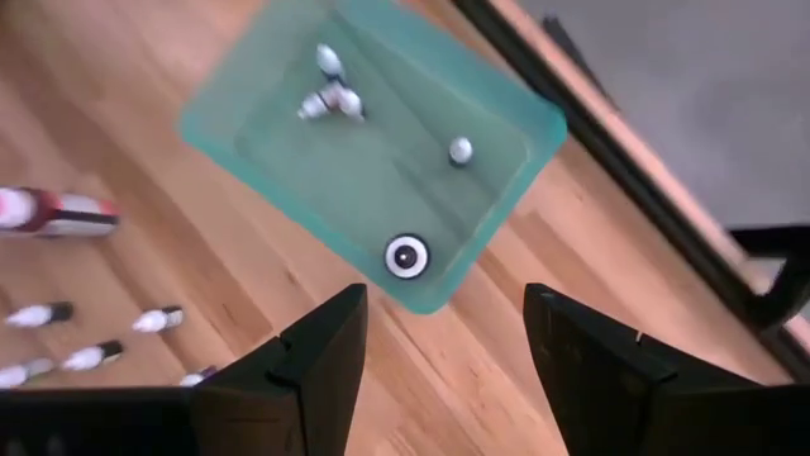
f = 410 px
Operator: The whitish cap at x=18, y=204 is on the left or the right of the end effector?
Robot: Left.
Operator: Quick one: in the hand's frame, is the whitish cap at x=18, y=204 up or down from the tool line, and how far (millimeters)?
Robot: 31 mm down.
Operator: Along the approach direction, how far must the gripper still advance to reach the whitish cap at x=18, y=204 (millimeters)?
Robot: 185 mm.
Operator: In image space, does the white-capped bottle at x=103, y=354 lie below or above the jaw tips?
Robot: Below.
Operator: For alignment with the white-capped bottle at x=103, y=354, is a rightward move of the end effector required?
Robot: Nope.
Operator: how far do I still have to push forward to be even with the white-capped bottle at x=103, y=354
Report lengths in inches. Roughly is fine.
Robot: 8 in.
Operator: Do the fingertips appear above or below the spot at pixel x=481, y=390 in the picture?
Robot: Above.
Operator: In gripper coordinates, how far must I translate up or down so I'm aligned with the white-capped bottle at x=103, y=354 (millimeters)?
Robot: 168 mm down.
